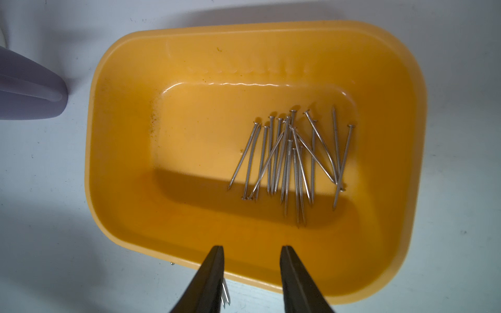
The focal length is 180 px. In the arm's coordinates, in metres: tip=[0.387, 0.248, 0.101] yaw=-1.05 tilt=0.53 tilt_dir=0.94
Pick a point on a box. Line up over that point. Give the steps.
Box: pixel (121, 162)
Where the gripper would land: (271, 209)
Offset right in the picture ≈ -0.144 m
Offset up in the picture ≈ 0.043 m
Picture right, in the arm's axes = (cos(yaw), sin(yaw)) = (cos(-1.05), sin(-1.05)) = (0.498, -0.867)
Picture up, in the arm's axes = (-sin(yaw), cos(yaw)) = (0.867, 0.498)
Move = offset right · picture right + offset up · picture up = -0.144 · (0.498, -0.867) + 0.043 · (0.867, 0.498) = (-0.034, 0.146) m
Goal = tip + move = (0.387, 0.248) + (-0.034, 0.146) = (0.353, 0.394) m
Length of the move = √((-0.034)² + 0.146²) = 0.150 m
Lined up before moving (within 0.02 m)? 0.150 ≥ 0.02, so no
